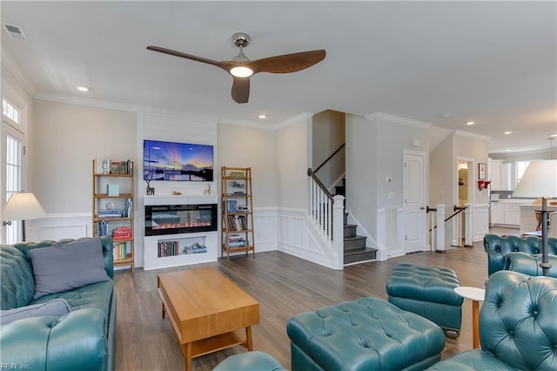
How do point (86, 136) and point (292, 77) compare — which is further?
point (86, 136)

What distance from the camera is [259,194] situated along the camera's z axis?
612 cm

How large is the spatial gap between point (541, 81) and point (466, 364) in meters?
4.12

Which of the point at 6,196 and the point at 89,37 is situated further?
the point at 6,196

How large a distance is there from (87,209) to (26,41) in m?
2.57

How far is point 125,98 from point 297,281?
12.6 ft

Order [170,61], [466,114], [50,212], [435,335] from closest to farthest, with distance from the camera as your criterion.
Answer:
[435,335]
[170,61]
[50,212]
[466,114]

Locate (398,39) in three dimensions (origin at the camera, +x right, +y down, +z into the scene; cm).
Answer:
(115, -140, 272)

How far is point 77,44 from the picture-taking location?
2.80m

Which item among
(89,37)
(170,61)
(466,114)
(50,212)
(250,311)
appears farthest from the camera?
(466,114)

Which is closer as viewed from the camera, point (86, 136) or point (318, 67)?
point (318, 67)

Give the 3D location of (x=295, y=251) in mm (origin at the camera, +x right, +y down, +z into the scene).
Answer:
(341, 1321, 5707)

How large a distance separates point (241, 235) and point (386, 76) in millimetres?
3977

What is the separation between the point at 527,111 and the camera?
17.0ft

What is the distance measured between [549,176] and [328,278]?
295 cm

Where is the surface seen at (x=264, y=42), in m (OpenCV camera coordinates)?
(-0.14, -1.40, 2.77)

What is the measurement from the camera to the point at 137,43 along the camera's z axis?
109 inches

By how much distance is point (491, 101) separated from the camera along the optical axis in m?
4.60

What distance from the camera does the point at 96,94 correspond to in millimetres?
4254

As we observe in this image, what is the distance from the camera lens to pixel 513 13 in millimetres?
2312

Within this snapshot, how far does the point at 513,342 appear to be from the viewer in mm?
1457

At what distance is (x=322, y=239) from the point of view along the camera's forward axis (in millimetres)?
5055

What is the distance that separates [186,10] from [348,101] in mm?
3036
